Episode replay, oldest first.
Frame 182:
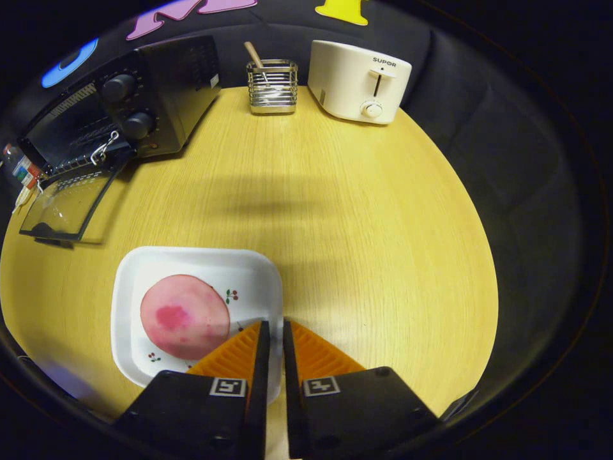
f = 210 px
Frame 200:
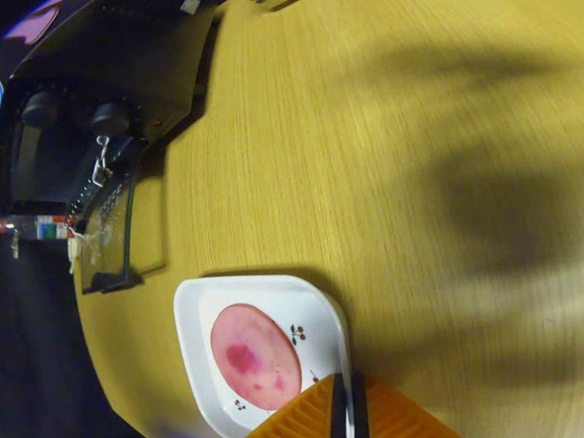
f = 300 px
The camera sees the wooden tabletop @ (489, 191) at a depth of 12 centimeters.
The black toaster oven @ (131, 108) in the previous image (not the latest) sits 12 centimeters from the camera.
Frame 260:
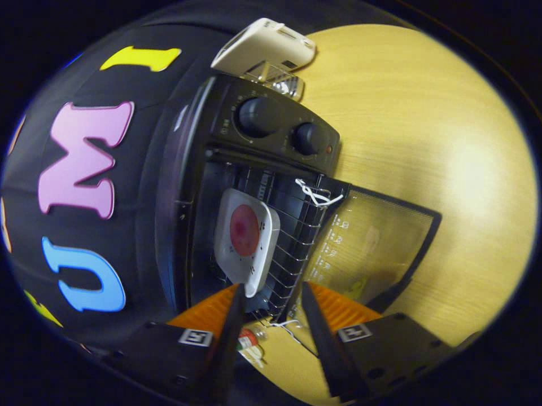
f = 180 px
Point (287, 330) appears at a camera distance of 22 centimeters.
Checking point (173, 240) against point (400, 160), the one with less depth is point (173, 240).
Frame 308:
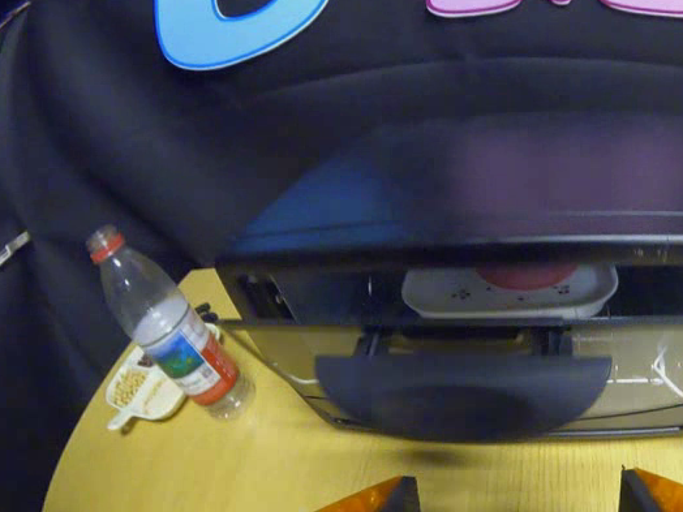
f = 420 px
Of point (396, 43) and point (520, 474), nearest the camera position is point (520, 474).
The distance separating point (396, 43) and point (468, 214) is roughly 47 centimeters.
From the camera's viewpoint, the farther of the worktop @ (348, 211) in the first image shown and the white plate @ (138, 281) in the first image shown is the worktop.
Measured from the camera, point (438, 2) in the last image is 46 centimeters away.
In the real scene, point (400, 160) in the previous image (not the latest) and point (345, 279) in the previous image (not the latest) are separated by 18 centimeters, point to point.
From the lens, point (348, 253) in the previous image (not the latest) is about 20 centimeters away.
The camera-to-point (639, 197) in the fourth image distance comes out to 14 centimeters.
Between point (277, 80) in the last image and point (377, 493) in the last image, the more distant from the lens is point (277, 80) in the last image.
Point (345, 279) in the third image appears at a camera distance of 19 centimeters.
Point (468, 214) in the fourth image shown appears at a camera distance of 16 centimeters.
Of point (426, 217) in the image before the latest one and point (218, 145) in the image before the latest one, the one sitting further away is point (426, 217) in the image before the latest one.
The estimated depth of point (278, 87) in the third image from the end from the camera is 21 centimeters.
